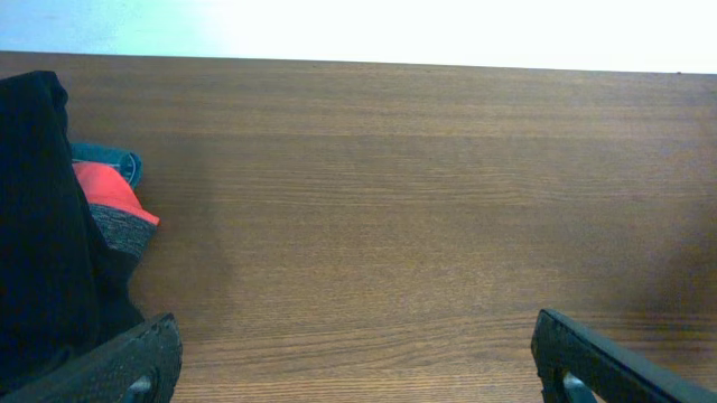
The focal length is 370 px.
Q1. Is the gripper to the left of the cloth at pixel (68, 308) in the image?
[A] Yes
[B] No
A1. [B]

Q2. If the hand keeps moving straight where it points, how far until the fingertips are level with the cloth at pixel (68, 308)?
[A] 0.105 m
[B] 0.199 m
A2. [A]

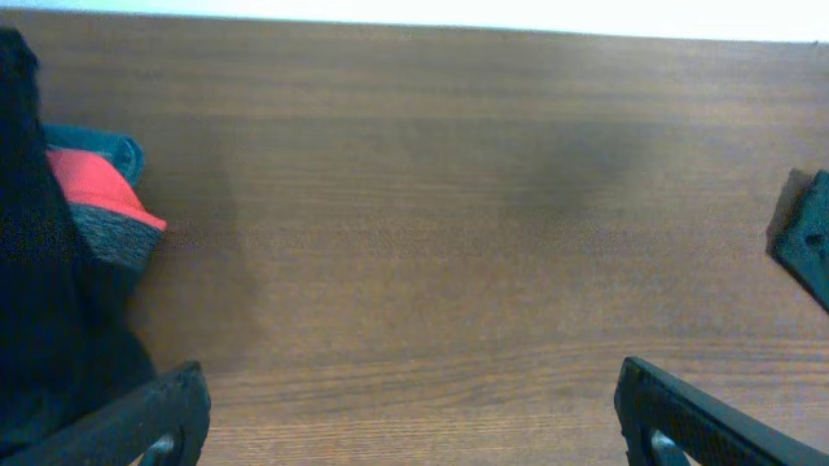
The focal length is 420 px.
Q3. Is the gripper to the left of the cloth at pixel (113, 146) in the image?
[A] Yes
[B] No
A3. [B]

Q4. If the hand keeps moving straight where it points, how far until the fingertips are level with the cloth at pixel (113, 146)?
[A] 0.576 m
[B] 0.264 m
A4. [B]

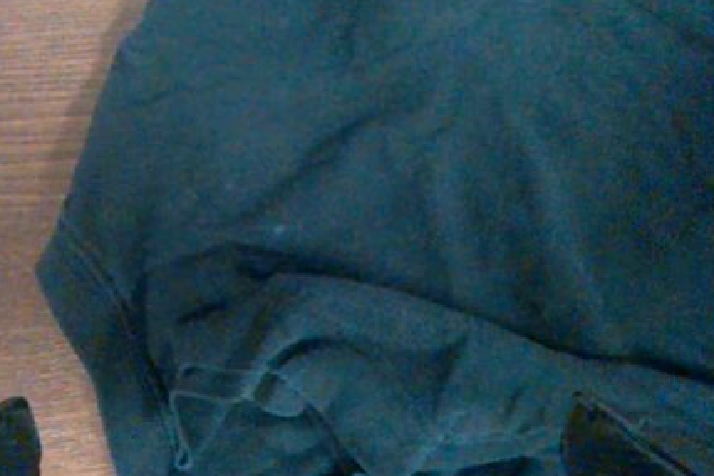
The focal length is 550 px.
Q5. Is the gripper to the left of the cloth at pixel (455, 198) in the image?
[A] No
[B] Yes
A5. [B]

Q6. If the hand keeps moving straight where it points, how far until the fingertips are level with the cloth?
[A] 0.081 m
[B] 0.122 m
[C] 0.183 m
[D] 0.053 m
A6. [B]

